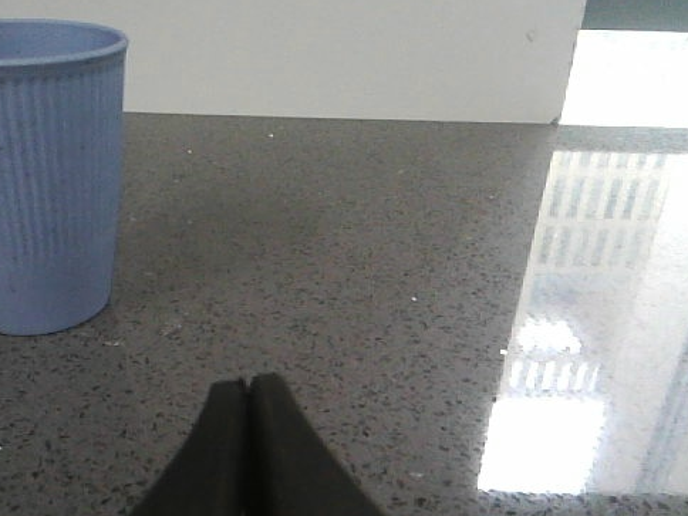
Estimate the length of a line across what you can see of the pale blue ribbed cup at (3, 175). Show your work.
True size ≈ 12.4 cm
Edge pixels: (3, 20), (3, 331)
Size in pixels = 331 − 20 = 311 px
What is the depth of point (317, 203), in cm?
40.1
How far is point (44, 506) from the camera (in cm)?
19.6
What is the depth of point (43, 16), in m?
0.525
